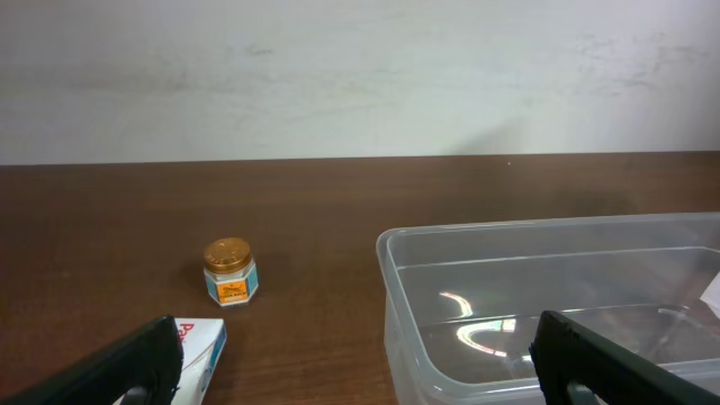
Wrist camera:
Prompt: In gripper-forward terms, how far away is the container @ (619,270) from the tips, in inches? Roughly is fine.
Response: 8 inches.

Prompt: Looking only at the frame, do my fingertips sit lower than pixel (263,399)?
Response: No.

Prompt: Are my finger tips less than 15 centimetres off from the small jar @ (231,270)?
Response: No.

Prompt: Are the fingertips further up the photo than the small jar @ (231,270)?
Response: No.

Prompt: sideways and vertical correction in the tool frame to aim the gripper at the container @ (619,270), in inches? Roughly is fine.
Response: Right by 9 inches, then down by 5 inches.

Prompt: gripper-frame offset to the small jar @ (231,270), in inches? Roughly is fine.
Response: Left by 4 inches, then down by 4 inches, then forward by 7 inches.

